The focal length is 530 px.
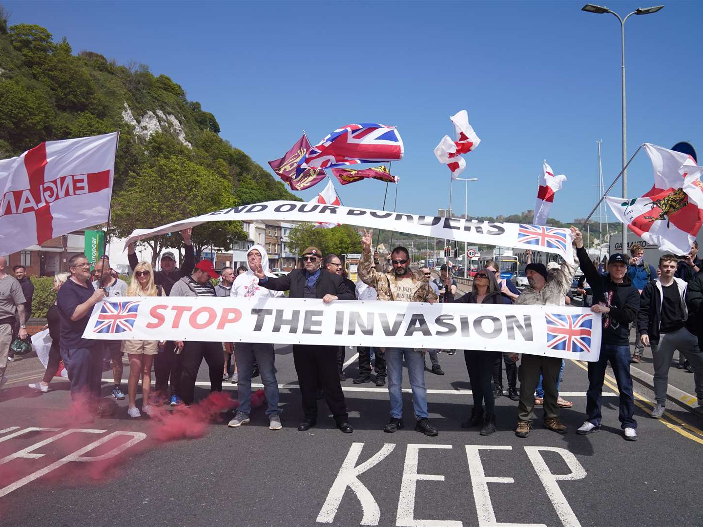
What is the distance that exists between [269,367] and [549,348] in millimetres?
3144

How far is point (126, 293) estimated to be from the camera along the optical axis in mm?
6768

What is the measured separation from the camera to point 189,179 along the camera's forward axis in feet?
144

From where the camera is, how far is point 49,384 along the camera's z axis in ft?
25.9

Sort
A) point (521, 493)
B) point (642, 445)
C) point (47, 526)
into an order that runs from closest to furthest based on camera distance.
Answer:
point (47, 526), point (521, 493), point (642, 445)

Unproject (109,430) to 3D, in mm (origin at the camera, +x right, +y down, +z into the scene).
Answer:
(-2698, 1860, 5874)

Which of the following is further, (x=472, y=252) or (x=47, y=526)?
(x=472, y=252)

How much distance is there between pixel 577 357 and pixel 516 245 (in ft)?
4.51

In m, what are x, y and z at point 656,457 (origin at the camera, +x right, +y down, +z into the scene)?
(2.95, 1.88, 5.24)

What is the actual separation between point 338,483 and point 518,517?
1.44m

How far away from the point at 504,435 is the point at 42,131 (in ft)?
213

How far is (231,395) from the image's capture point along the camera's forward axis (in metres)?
7.67

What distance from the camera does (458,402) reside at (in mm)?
7381

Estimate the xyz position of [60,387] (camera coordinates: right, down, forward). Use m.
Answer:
(-4.46, 1.90, 8.07)

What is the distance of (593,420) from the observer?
6.03m

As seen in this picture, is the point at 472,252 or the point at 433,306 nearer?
the point at 433,306

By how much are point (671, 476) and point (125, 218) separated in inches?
1612

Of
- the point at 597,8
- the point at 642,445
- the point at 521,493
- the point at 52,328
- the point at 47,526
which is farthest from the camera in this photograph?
the point at 597,8

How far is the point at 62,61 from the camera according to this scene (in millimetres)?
69910

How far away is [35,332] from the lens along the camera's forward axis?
39.8 feet

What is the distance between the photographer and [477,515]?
12.9 ft

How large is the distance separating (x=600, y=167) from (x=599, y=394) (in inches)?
2185

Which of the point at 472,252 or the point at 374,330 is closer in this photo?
the point at 374,330
